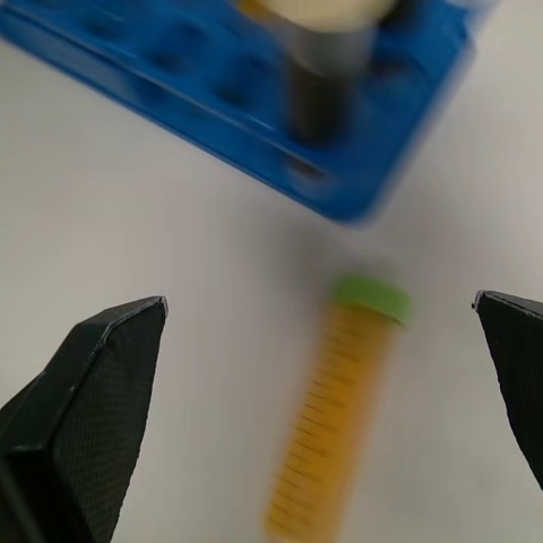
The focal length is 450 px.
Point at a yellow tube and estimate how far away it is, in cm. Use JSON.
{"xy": [308, 502], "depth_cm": 17.2}
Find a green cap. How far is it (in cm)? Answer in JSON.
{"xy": [361, 291], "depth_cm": 19.3}
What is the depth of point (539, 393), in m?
0.08
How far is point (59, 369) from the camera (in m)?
0.06
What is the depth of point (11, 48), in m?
0.25
